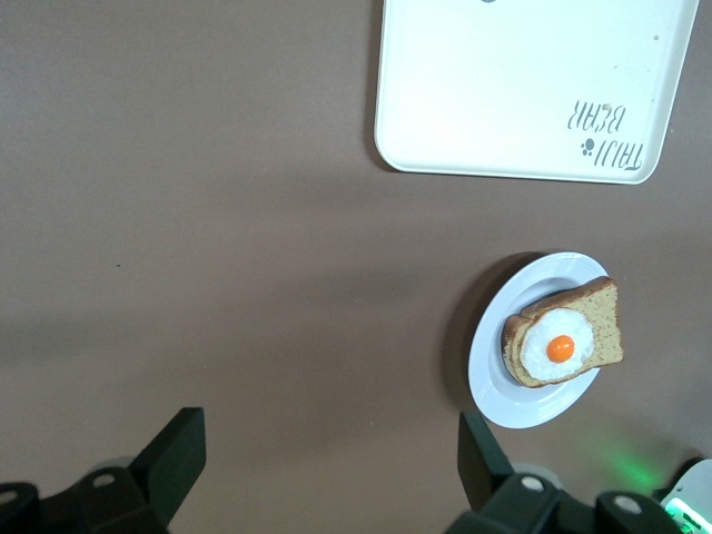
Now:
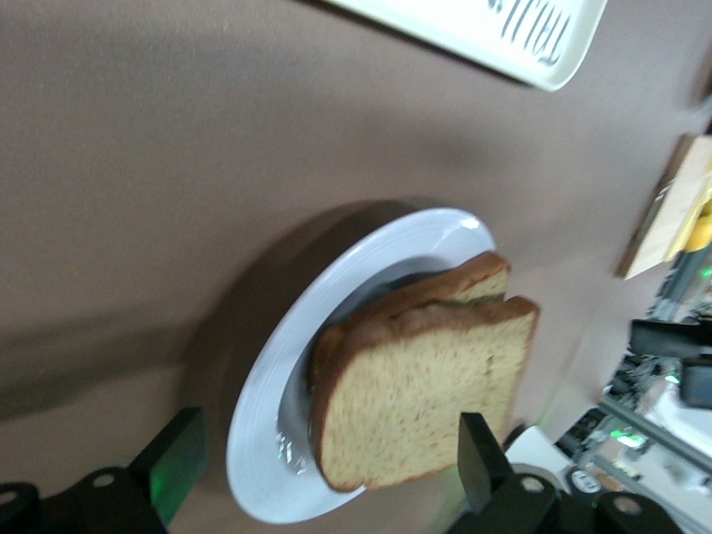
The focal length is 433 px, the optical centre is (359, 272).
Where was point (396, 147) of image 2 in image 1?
[540, 225]
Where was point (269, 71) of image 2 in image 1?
[484, 203]
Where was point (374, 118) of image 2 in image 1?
[528, 214]
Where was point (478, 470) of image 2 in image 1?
on the gripper
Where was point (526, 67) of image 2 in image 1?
[617, 175]
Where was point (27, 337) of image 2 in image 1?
[404, 301]
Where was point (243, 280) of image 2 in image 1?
[472, 287]
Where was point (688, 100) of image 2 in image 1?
out of view
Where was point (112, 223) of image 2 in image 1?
[432, 261]
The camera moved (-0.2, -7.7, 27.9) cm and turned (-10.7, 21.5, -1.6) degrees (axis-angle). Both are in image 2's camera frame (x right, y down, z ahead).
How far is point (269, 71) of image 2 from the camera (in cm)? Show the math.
Match in image 1: (484, 203)
Lens distortion: small
Corrected for the turn = (484, 203) rotated by (10.7, -21.5, 1.6) degrees = (323, 121)
Disparity in x = 323 - 269 = 54 px
Pixels from centre = 323 - 359 = -36 px
Depth = (focal length * move right - pixels from centre * move ahead) / disparity = (433 * (-0.2) - (-36) * 27.9) / 54 = (-86.6 - (-1004.4)) / 54 = 917.8 / 54 = 17.0 cm
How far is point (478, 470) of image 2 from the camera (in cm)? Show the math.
Match in image 1: it moves with the camera, so can't triangulate
Depth ≈ 12.3 cm
